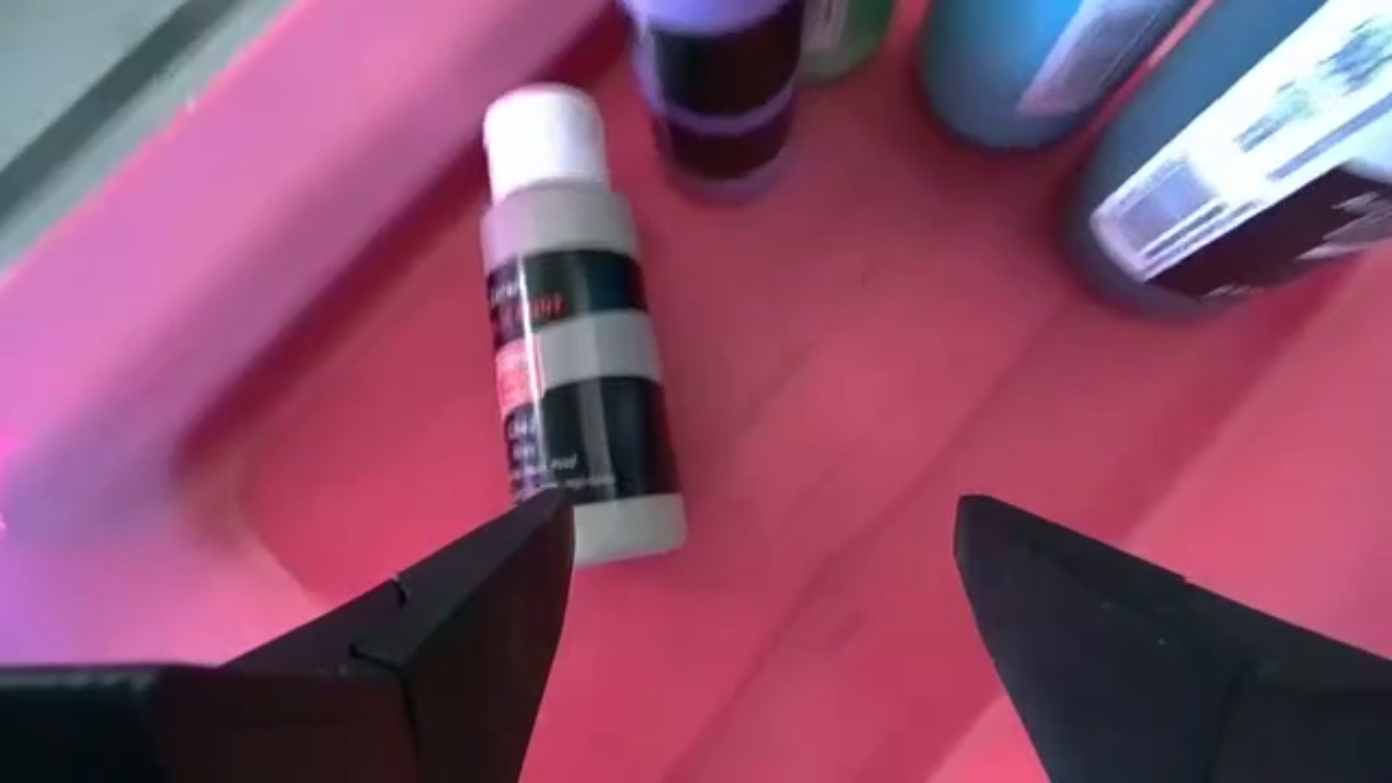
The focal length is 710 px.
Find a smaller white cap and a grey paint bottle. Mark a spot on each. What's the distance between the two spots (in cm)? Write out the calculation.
Smaller white cap: pixel (544, 127), depth ~ 14.8 cm
Grey paint bottle: pixel (573, 327), depth ~ 13.9 cm
Offset in the image plane ~ 4.4 cm
Depth offset = 14.8 - 13.9 = 0.9 cm
Straight-line distance = sqrt(offset in the image plane**2 + depth offset**2) = sqrt(4.4**2 + 0.9**2) = 4.5 cm
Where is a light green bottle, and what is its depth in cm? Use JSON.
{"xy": [849, 44], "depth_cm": 16.4}
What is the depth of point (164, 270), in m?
0.128
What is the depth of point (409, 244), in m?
0.170
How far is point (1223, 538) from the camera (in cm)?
15.5
